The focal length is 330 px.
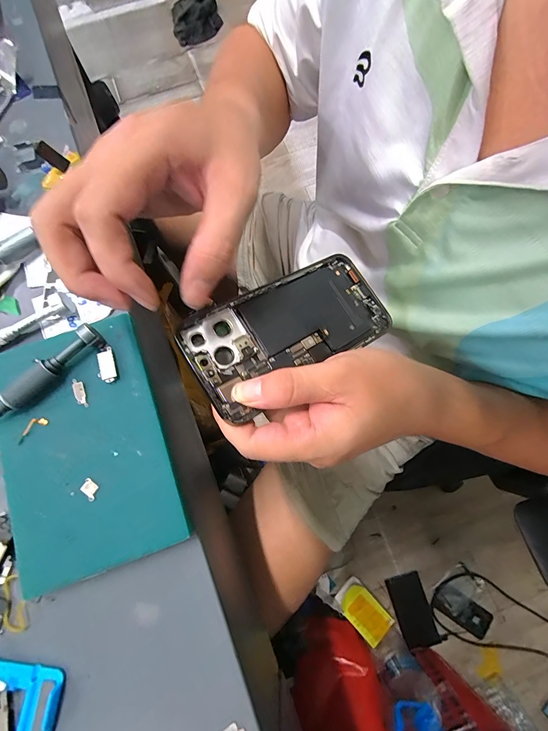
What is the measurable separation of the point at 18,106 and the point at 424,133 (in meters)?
0.369

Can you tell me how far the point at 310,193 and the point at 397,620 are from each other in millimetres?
1285

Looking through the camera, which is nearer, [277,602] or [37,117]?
[37,117]

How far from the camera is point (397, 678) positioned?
628 mm

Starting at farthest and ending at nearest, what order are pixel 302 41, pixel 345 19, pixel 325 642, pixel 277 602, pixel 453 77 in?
pixel 325 642 > pixel 277 602 > pixel 302 41 > pixel 345 19 > pixel 453 77

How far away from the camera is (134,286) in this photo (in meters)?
0.169

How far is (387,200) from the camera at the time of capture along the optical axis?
0.261 metres

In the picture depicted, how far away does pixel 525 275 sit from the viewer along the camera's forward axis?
0.195m

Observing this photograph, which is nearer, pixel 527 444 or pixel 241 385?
pixel 241 385

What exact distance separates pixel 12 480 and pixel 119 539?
0.083m

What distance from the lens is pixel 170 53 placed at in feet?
4.237

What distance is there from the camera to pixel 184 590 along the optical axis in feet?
0.716

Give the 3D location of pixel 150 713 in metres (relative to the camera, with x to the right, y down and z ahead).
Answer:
(-0.075, 0.212, 0.201)

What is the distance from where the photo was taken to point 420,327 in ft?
0.896

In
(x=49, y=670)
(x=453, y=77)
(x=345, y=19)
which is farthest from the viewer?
(x=345, y=19)

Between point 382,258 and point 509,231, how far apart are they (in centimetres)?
11.8

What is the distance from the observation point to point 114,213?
154mm

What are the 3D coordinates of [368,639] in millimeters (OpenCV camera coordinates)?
(212, 613, 740)

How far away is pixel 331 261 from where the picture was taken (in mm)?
272

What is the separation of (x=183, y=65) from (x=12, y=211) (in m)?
1.412

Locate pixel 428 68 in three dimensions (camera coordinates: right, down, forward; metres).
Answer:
(0.094, -0.180, 0.200)

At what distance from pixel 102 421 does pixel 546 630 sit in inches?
46.53

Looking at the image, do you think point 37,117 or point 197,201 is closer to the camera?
point 197,201
